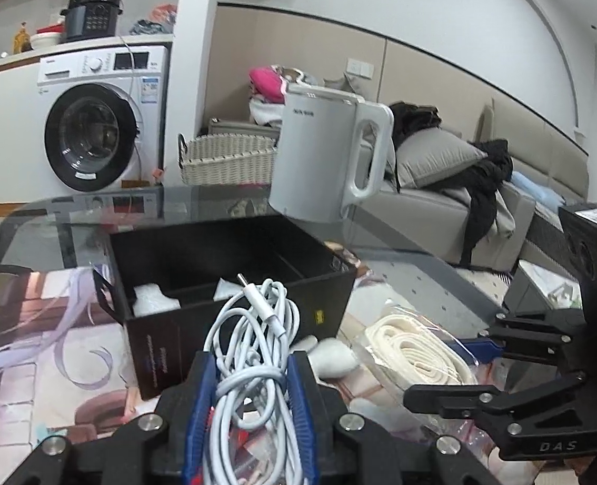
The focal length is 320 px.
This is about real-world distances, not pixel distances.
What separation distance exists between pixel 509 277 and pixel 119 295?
84.14 inches

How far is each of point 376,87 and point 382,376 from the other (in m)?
2.032

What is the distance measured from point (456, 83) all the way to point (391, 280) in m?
2.166

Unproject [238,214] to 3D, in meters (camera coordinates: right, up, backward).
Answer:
(-0.097, 0.047, -0.520)

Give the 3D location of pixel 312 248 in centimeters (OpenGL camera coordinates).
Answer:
(1.3, -0.5, -29.2)

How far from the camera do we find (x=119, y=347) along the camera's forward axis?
21.7cm

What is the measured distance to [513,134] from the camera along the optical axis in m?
1.940

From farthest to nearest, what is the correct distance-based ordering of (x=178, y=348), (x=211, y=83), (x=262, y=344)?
(x=211, y=83), (x=178, y=348), (x=262, y=344)

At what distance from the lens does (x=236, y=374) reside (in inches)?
4.08

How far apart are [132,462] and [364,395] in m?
0.205

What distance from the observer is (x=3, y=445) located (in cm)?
10.6

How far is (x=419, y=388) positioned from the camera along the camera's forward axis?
0.159 meters

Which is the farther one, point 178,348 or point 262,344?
point 178,348

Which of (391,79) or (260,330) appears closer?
(260,330)

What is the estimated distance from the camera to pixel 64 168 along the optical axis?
110.5cm

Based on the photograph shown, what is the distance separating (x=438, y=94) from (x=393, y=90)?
1.180ft

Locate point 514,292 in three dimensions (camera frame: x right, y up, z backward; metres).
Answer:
(0.764, -0.147, -0.943)

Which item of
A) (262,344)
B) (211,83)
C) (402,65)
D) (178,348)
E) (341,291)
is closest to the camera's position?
(262,344)

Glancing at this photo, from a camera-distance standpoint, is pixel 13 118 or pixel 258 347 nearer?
pixel 258 347

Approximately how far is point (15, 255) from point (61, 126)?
1.125 meters

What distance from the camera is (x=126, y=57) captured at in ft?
3.368

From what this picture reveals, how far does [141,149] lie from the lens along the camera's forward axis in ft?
4.003

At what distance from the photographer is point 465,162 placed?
1.378 m
